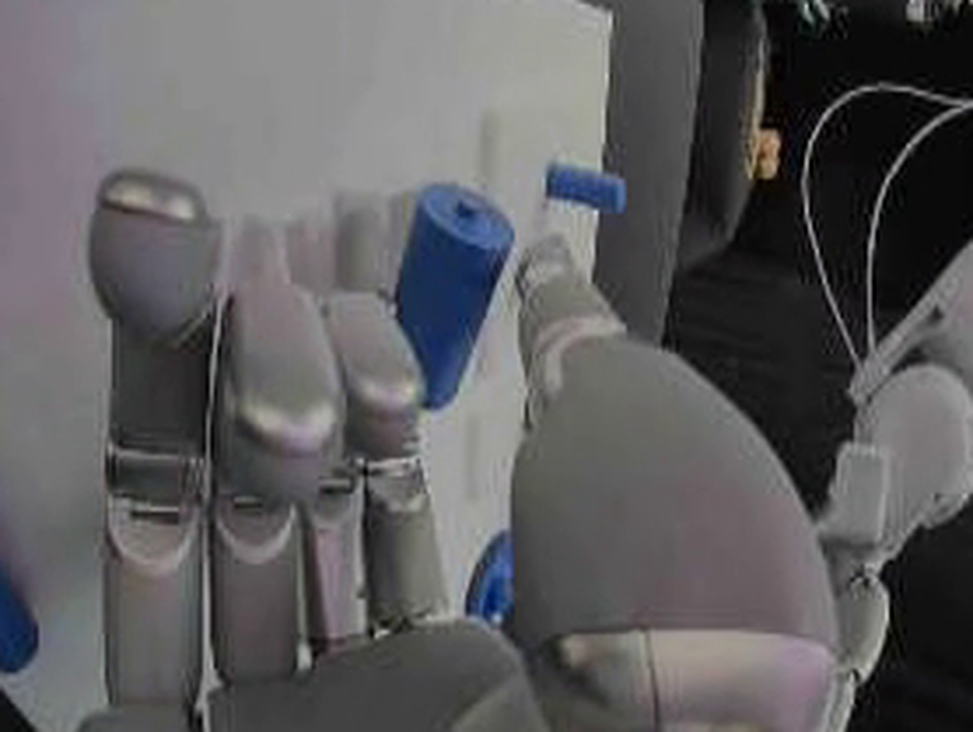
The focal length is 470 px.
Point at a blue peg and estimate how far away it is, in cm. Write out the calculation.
Position in the image: (446, 288)
Edge pixels: (398, 286), (489, 310)
Apparent size = sqrt((489 - 398)**2 + (310 - 286)**2) = 94 px
True size ~ 3.2 cm
Distance from the camera = focal length * true size / apparent size = 470 * 3.2 / 94 = 16.0 cm
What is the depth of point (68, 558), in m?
0.101
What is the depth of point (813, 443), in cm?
147.5
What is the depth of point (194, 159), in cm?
10.9
